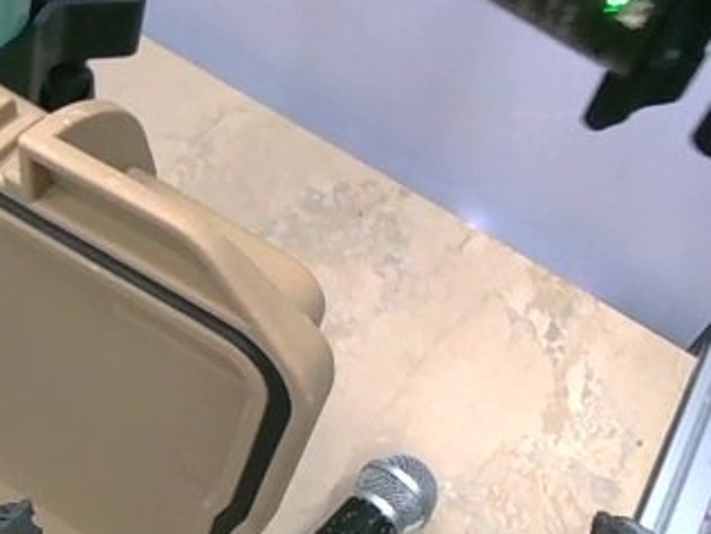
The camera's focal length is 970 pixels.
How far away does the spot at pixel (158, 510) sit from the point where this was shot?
Roughly 0.321 metres.
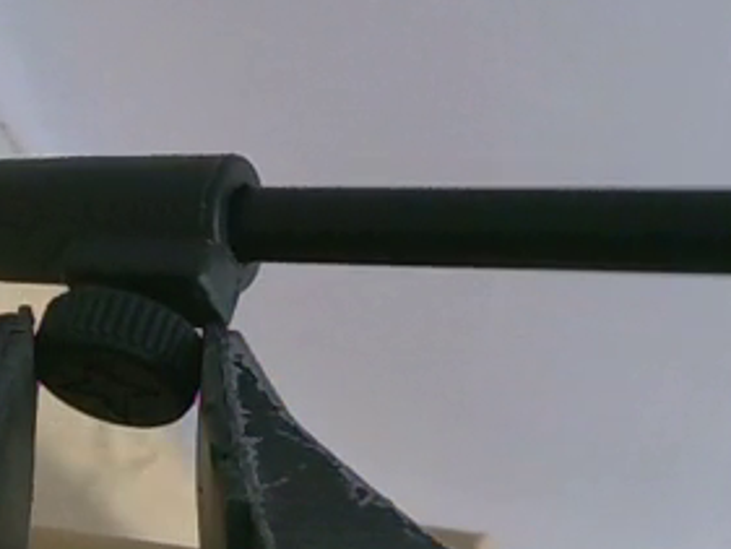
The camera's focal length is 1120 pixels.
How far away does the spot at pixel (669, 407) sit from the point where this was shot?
Roughly 0.464 metres.
